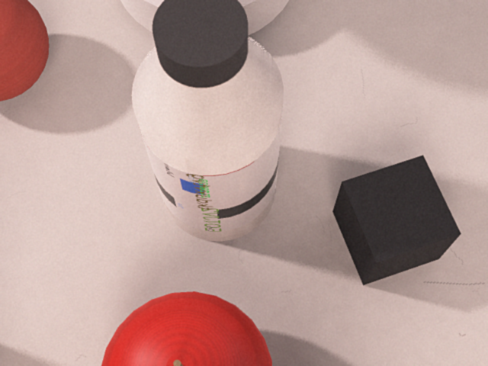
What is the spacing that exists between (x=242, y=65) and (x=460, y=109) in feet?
0.563

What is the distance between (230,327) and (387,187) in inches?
3.66

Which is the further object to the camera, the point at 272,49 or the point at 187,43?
the point at 272,49

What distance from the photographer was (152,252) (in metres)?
0.337

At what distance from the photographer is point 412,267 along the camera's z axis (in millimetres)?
329

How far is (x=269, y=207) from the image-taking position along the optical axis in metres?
0.337

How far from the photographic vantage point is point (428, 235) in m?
0.298

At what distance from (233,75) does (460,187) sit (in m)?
0.164

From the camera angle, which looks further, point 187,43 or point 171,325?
point 171,325

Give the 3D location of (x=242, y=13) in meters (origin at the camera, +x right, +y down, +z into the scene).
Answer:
(0.000, -0.053, 0.225)

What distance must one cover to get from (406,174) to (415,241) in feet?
0.098

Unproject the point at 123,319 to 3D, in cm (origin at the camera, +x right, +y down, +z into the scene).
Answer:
(-5.5, 6.2, 32.5)

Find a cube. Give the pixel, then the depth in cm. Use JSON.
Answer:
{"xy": [394, 219], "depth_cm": 30.1}

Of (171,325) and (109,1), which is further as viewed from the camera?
(109,1)

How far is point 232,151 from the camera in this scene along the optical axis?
25.0 centimetres

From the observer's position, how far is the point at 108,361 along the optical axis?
10.55 inches

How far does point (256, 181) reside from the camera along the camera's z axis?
28.7cm

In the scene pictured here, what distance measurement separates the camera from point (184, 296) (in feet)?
0.914
